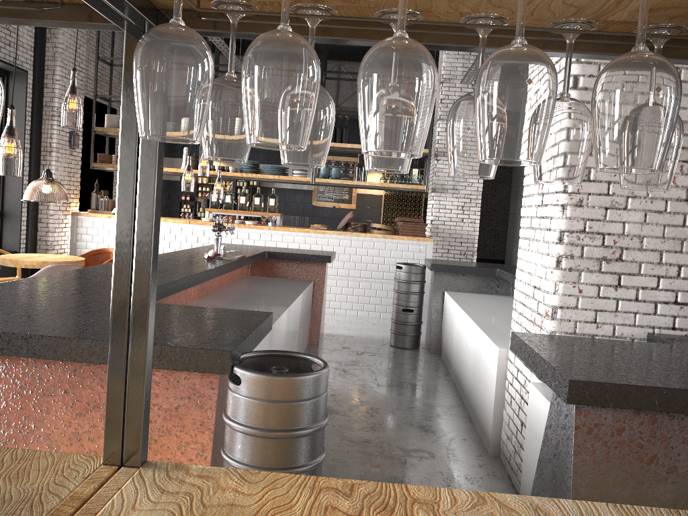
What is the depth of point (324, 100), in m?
0.990
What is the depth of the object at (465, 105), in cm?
102.8
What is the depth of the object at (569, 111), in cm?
102.1
